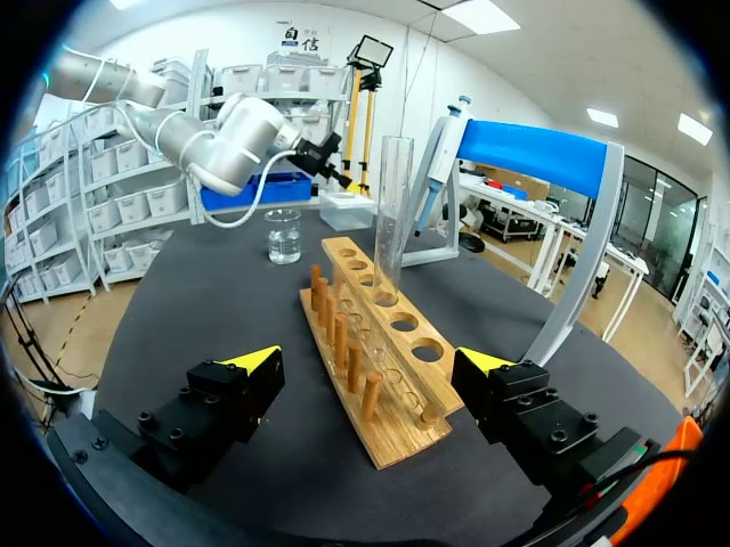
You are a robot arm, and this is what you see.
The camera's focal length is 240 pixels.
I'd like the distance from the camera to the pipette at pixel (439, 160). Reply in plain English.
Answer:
It's 30.1 centimetres away.
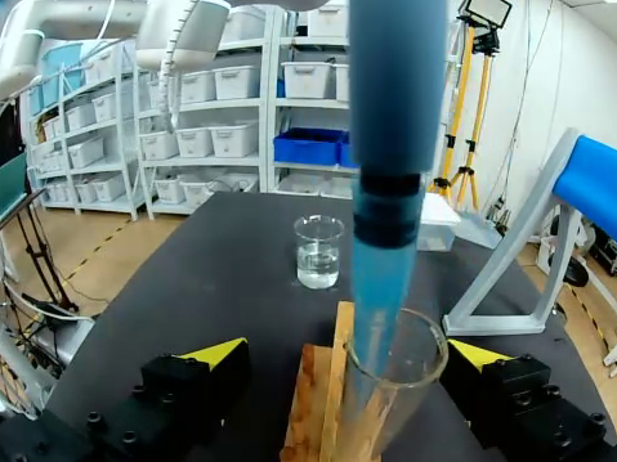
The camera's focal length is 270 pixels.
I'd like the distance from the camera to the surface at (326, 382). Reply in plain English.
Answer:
It's 22.5 centimetres away.
